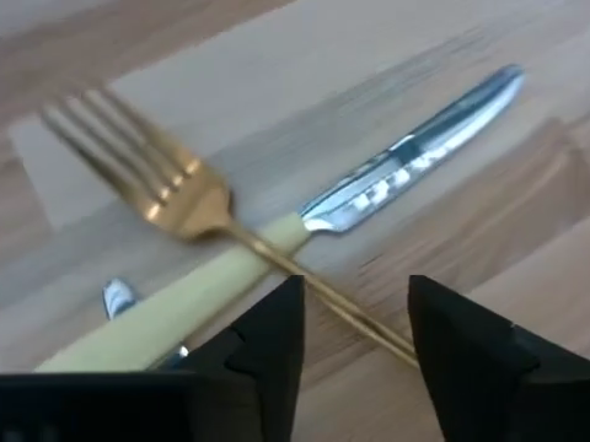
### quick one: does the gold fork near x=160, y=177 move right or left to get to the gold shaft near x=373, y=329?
Right

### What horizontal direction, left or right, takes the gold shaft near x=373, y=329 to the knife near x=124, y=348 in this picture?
Left

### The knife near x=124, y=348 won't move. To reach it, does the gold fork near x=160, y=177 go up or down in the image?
Down

